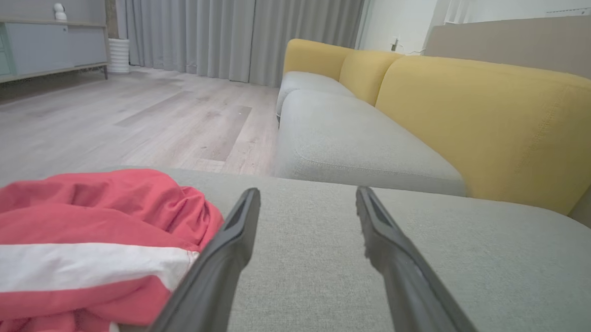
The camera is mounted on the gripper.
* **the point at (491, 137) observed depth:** 71.1 centimeters
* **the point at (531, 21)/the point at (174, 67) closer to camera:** the point at (531, 21)
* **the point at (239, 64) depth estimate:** 355.8 centimeters
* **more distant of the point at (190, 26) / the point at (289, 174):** the point at (190, 26)
